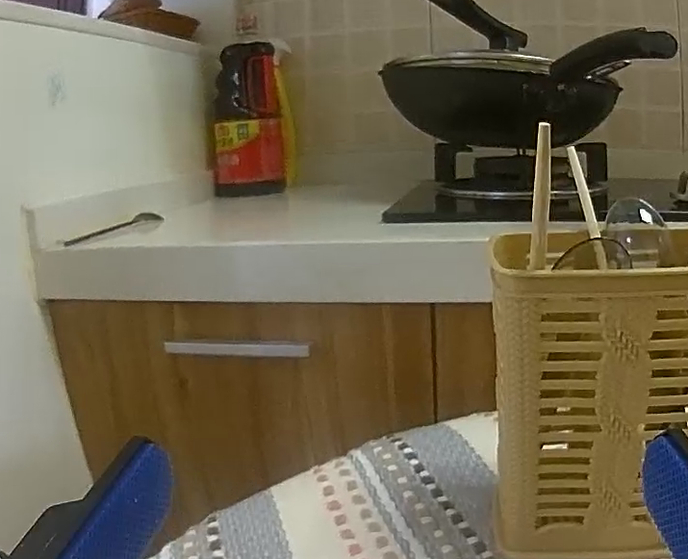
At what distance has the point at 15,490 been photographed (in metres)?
0.494

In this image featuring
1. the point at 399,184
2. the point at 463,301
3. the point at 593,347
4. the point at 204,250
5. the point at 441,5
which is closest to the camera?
the point at 593,347

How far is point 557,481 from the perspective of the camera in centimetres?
23.4

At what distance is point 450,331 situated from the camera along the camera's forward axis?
477mm

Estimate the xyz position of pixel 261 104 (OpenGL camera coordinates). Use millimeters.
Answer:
(-131, 268, -879)

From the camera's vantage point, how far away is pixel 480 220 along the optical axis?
531 mm

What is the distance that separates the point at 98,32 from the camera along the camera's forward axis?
633mm

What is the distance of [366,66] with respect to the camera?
100.0 cm

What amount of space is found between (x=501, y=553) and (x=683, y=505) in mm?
197

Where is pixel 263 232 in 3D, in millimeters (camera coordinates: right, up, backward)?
(-76, 44, -550)

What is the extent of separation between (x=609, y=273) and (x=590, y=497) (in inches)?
4.10

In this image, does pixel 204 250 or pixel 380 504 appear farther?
pixel 204 250

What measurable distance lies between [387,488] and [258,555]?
8.6cm

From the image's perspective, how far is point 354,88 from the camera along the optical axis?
1.014 meters

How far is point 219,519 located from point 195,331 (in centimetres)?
24.8

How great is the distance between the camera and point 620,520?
0.757 ft

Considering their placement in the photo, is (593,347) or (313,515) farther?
(313,515)

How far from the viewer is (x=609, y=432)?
220 mm

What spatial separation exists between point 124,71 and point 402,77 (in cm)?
35.6

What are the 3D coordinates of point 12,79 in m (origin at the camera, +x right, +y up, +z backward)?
(-0.335, 0.196, -0.501)

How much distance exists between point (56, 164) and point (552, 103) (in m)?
0.539

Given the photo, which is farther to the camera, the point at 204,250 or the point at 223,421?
the point at 223,421

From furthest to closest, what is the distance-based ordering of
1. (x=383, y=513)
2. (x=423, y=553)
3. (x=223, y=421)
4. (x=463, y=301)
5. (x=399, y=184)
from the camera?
(x=399, y=184), (x=223, y=421), (x=463, y=301), (x=383, y=513), (x=423, y=553)
